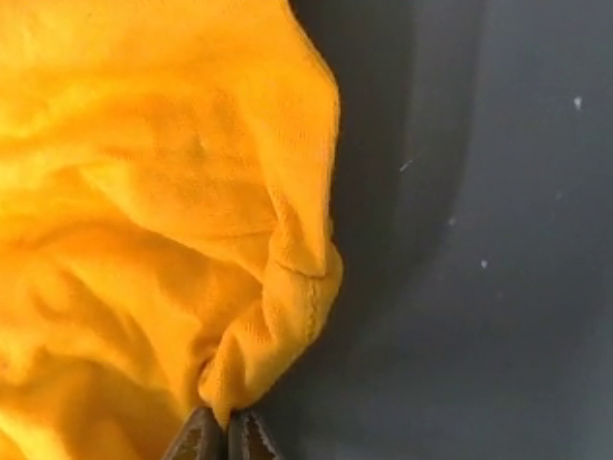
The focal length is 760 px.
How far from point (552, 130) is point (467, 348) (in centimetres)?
3.9

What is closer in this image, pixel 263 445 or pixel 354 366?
pixel 263 445

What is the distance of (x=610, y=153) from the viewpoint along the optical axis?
0.119 meters

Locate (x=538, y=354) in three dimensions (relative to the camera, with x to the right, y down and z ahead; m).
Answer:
(0.039, 0.021, 0.129)

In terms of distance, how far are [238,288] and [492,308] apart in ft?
0.146

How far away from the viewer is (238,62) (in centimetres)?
13.0

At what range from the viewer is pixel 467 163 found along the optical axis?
12.6 centimetres

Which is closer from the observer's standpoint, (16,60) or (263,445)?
(263,445)

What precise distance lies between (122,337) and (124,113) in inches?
1.65

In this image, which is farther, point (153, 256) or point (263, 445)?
point (153, 256)

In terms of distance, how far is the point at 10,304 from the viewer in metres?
0.147

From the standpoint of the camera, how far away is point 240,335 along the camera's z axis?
0.134 meters

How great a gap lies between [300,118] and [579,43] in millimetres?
43

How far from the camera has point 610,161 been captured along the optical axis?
11.9 centimetres

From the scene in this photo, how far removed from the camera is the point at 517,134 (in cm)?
12.3

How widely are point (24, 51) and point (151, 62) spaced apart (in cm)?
2.5

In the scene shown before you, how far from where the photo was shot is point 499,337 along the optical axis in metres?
0.130

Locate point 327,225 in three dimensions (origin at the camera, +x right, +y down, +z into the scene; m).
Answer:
(0.003, -0.001, 0.128)

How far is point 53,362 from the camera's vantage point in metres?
0.145

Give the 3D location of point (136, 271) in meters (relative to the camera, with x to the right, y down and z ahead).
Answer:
(-0.032, 0.008, 0.141)
